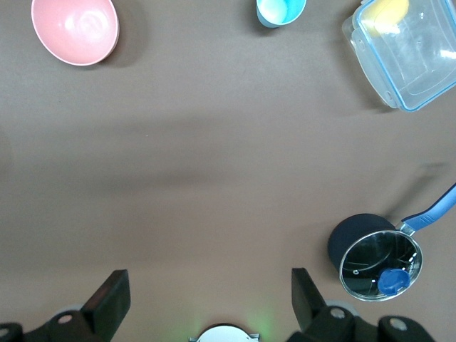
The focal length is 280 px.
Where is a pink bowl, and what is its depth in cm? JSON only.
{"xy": [75, 30], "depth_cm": 48.3}
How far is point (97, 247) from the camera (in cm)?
62.8
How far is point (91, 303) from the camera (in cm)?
11.5
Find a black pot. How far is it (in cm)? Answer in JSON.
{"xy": [374, 255], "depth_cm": 60.5}
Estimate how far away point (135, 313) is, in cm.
68.3
